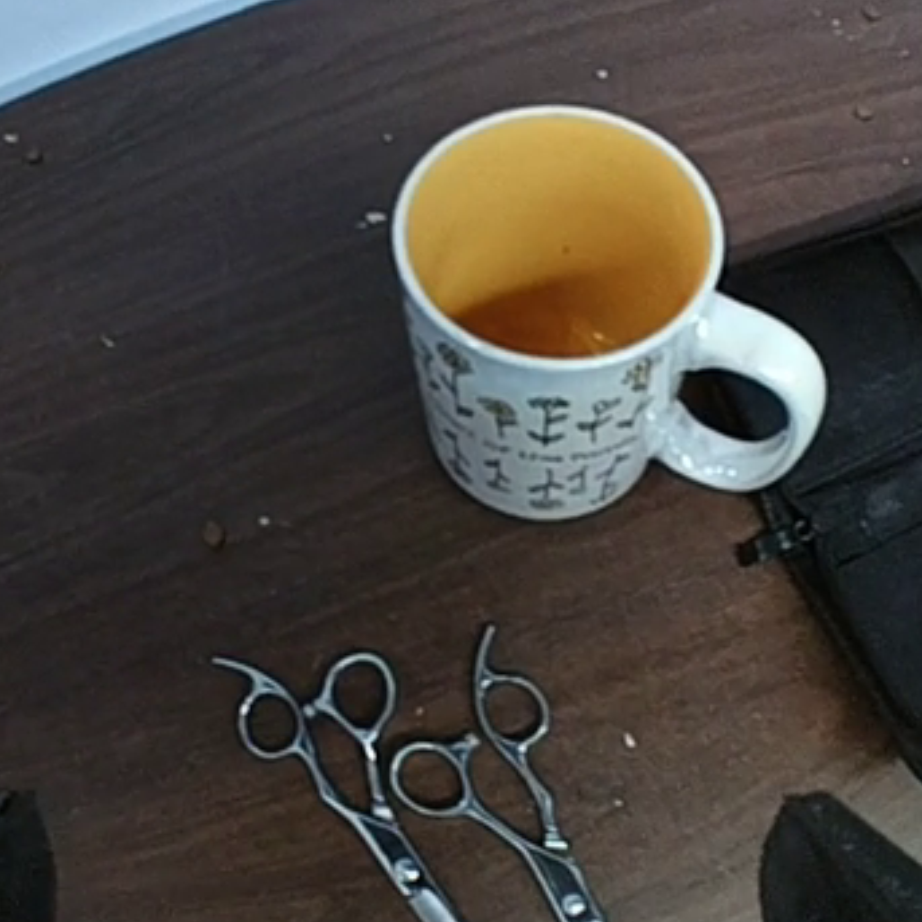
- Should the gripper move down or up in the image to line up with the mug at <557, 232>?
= up
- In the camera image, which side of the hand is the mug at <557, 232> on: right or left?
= right
